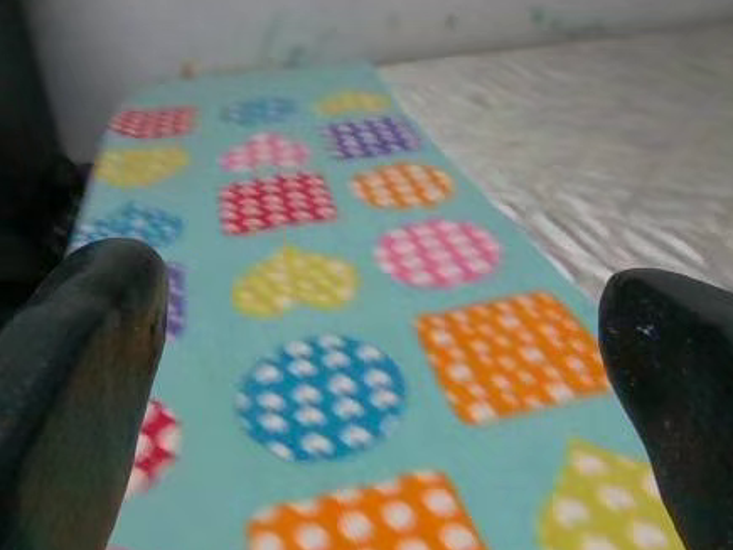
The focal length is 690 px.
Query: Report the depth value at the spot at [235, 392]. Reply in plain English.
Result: The spot at [235, 392] sits 55.0 centimeters from the camera.
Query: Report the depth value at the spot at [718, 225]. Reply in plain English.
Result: The spot at [718, 225] sits 72.8 centimeters from the camera.
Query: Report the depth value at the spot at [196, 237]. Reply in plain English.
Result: The spot at [196, 237] sits 76.9 centimeters from the camera.
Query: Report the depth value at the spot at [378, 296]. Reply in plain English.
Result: The spot at [378, 296] sits 65.4 centimeters from the camera.
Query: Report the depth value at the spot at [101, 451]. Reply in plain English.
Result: The spot at [101, 451] sits 7.7 centimeters from the camera.
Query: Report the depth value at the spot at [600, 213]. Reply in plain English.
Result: The spot at [600, 213] sits 76.6 centimeters from the camera.
